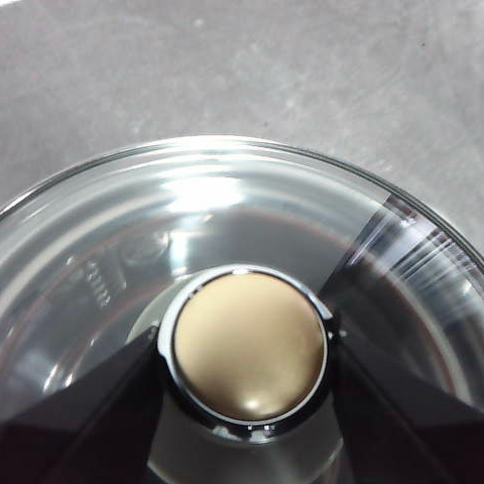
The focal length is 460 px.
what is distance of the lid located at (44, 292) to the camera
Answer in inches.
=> ~7.5 inches
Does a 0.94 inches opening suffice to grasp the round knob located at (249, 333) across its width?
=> no
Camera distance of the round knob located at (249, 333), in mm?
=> ~109 millimeters
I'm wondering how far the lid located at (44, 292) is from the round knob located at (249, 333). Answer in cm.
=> ~11.8 centimeters
